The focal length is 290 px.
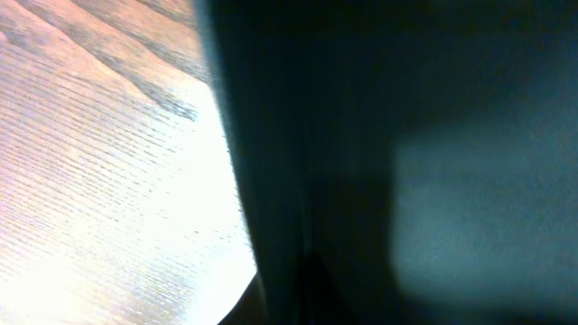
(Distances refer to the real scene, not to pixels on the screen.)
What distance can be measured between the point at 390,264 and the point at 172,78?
12.8 centimetres

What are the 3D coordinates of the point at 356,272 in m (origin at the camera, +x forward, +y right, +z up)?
(0.143, 0.032, -0.053)

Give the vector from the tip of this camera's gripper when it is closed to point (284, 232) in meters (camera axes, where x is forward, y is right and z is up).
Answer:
(0.046, -0.002, 0.000)

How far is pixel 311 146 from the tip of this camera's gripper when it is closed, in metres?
0.049

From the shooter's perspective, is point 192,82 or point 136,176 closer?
point 192,82

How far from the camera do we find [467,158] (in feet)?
0.365

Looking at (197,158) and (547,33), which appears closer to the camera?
(547,33)

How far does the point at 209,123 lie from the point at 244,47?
0.119 ft

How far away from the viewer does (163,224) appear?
0.157 m

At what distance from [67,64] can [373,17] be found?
5.25 inches

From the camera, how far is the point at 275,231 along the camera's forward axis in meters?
0.142

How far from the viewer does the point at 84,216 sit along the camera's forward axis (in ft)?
0.549

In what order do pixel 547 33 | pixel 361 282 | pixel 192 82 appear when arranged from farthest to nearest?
pixel 361 282 > pixel 192 82 > pixel 547 33

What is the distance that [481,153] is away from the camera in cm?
10.9

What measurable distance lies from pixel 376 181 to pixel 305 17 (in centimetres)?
6.9

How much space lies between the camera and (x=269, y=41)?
109 millimetres

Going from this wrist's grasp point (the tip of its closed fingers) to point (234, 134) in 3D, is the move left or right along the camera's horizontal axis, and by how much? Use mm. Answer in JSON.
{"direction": "left", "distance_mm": 24}

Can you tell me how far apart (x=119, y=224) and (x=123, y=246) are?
16 mm

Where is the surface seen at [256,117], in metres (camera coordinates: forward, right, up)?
(0.121, -0.015, 0.019)

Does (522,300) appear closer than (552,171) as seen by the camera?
No

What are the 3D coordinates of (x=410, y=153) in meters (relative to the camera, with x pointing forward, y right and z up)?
(0.115, 0.047, 0.004)

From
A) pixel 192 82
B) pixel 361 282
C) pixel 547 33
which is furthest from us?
pixel 361 282

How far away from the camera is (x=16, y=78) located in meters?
0.140

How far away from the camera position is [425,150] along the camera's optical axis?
113 millimetres

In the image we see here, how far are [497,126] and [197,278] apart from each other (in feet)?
0.539

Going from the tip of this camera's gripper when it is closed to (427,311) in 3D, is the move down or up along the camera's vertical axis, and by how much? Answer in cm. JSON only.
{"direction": "down", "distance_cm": 4.0}

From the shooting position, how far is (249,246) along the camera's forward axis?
152 millimetres
